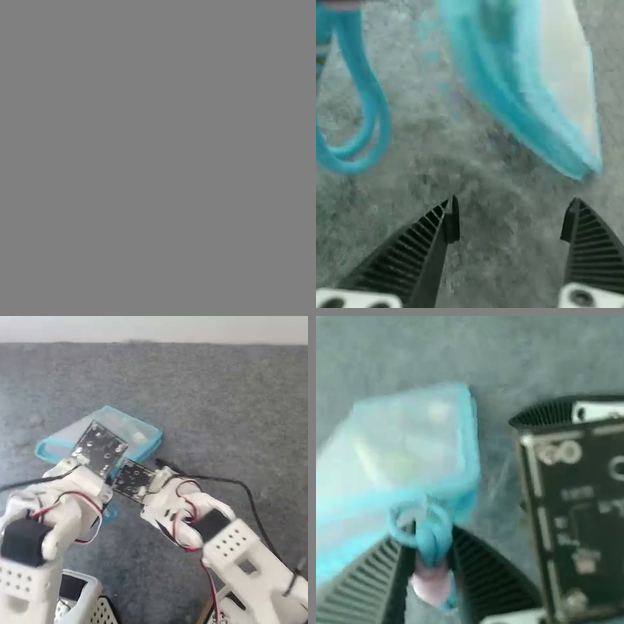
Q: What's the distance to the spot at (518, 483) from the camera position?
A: I'd say 27.0cm.
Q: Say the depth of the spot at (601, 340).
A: Its depth is about 28.4cm.
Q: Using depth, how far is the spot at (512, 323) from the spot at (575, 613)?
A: I get 29.2cm.
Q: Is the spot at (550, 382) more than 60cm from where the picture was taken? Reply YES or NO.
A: NO
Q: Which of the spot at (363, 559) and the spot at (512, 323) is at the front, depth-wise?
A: The spot at (363, 559) is in front.
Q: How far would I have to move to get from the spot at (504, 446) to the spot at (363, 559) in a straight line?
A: About 19.9cm, straight-line.
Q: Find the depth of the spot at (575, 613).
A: About 7.4cm from the camera.
